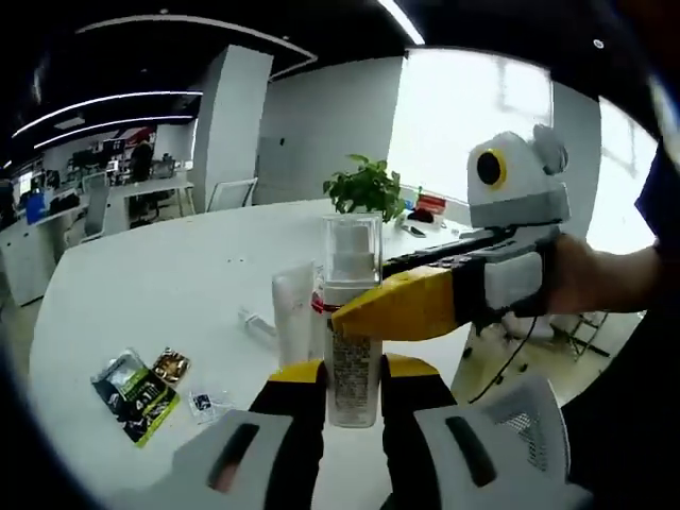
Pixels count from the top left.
Comparing how far the spot at pixel (400, 360) and the spot at pixel (387, 131) are from the camera, the nearer is the spot at pixel (400, 360).
The straight-line distance between the spot at pixel (269, 135) and the spot at pixel (410, 315) is 156.7 inches.
The spot at pixel (410, 315) lies at roughly 3.1 inches from the camera.
From the camera's viewpoint, the closer of the spot at pixel (431, 340) and the spot at pixel (332, 183) is the spot at pixel (431, 340).
The Euclidean distance from the spot at pixel (387, 131) to the spot at pixel (400, 360) measures 106.3 inches.
